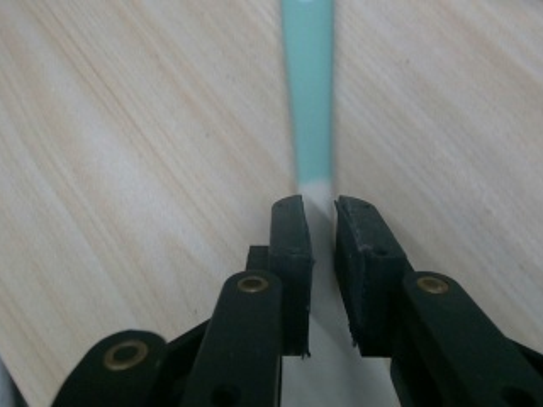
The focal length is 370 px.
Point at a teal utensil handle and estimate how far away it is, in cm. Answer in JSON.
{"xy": [311, 161], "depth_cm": 11.8}
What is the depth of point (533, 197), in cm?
11.2
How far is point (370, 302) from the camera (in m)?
0.072
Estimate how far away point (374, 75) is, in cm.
12.1
